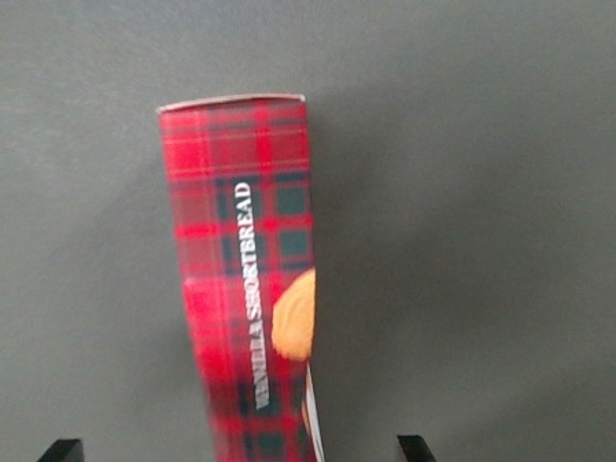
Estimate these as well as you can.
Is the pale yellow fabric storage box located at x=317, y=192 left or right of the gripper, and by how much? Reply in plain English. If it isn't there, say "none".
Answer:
none
